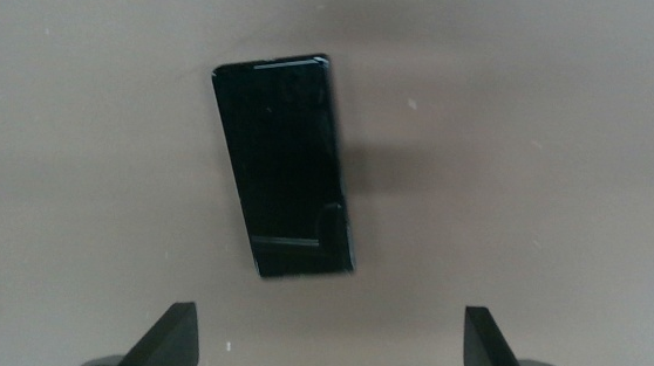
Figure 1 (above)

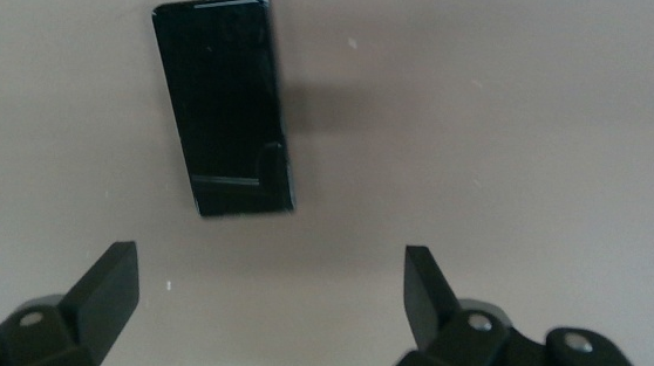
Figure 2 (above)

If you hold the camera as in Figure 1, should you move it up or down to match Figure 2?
down

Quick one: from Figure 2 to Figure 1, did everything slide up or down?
down

